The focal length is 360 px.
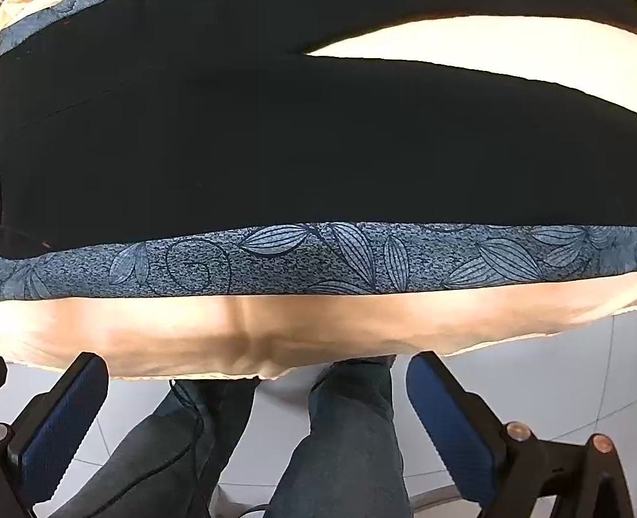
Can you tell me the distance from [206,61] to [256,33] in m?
0.05

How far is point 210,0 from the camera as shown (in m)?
0.27

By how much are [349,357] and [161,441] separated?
0.889 ft

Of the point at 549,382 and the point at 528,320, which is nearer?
the point at 528,320

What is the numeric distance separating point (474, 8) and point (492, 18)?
0.064 feet

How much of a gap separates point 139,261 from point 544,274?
32.4 centimetres

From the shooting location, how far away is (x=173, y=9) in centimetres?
26.7

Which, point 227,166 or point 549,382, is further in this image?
point 549,382

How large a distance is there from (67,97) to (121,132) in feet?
0.31

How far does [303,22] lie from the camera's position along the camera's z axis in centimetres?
25.5

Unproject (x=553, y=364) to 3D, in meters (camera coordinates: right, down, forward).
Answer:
(0.675, 0.292, 0.817)

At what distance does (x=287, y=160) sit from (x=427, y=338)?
7.66 inches

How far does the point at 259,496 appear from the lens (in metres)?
0.85

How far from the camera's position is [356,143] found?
248 millimetres

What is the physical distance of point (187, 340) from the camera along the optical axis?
0.32 m

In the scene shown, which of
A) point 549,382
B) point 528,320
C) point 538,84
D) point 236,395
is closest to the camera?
point 538,84

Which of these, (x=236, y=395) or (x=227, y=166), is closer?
(x=227, y=166)

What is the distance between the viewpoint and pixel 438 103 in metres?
0.24

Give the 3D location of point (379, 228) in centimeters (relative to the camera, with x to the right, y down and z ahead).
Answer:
(4.4, -2.1, 25.2)

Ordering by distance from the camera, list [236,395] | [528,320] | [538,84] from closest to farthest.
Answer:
[538,84] → [528,320] → [236,395]

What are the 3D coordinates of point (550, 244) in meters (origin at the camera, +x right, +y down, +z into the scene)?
(0.184, -0.010, 0.238)

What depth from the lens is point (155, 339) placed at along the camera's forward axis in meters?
0.31

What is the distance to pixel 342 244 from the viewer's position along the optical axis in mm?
257
